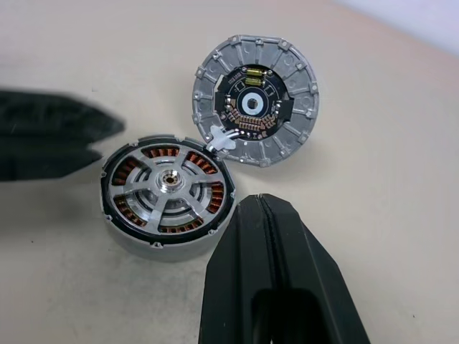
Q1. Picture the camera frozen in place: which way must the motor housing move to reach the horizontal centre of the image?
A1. Right.

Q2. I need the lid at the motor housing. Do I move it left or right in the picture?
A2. Left.

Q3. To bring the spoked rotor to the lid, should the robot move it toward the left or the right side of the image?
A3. Right.

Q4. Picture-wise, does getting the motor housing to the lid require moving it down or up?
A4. Up.

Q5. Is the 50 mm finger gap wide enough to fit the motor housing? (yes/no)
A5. No.

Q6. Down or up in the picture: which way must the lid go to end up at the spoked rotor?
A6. Down.

